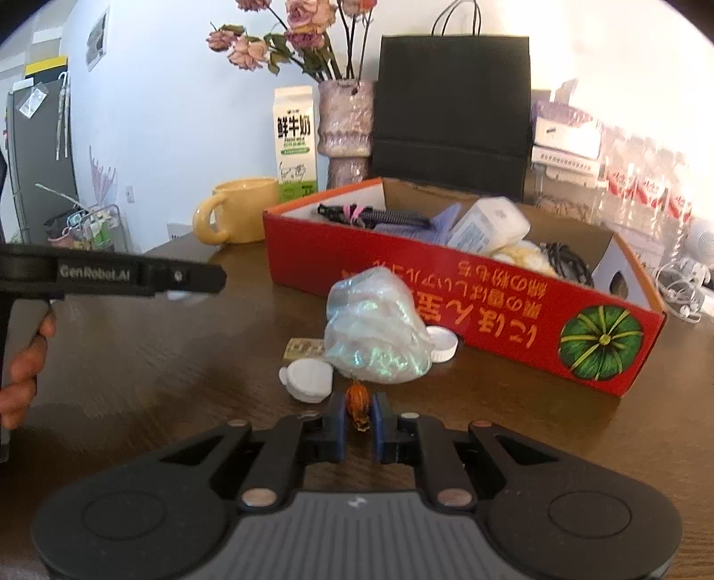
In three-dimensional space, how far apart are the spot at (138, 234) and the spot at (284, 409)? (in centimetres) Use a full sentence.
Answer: The segment joining the spot at (138, 234) and the spot at (284, 409) has a length of 164.3 cm.
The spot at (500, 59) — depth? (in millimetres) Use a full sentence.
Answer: From the viewpoint of this photo, the spot at (500, 59) is 333 mm away.
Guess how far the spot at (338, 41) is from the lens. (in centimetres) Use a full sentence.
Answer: The z-distance from the camera to the spot at (338, 41) is 45.1 cm.
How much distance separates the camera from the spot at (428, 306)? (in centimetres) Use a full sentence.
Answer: Along the camera's viewing axis, the spot at (428, 306) is 23.5 cm out.
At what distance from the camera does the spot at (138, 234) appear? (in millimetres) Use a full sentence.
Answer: From the lens, the spot at (138, 234) is about 1348 mm away.
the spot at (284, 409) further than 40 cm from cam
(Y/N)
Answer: N
